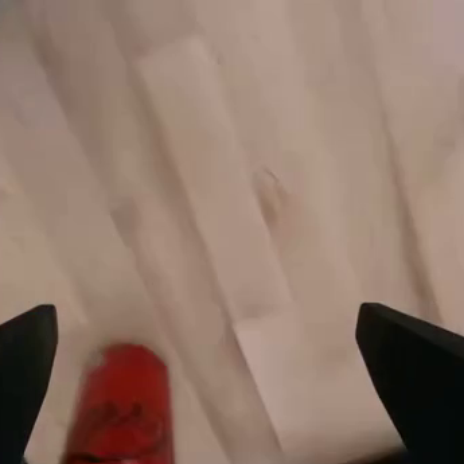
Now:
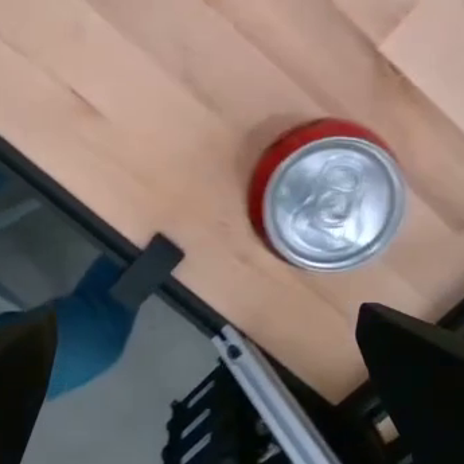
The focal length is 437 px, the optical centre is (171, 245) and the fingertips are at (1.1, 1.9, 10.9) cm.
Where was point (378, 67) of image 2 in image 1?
[228, 339]
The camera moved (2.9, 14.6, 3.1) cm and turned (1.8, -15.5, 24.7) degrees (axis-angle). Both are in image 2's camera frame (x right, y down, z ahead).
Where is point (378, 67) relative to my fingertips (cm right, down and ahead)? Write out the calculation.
Match in image 1: (228, 339)
Lens distortion: small
With the camera's turn undone = (228, 339) rotated by (-1.8, 15.5, -24.7) degrees = (395, 300)
Shift in y = 300 - 67 = 233 px
Pixels from centre = 300 - 245 = 55 px
Depth = (focal length * move down - pixels from centre * move ahead) / shift = (437 * 14.6 - 55 * 3.1) / 233 = (6380.2 - 170.5) / 233 = 6209.7 / 233 = 26.7 cm
Right of the camera: about 12.8 cm
Down from the camera: about -11.0 cm
Offset = (right, down, depth) - fingertips = (12.8, -11.0, 26.7) - (1.1, 1.9, 10.9) = (11.7, -12.9, 15.8) cm
Between the fingers? no
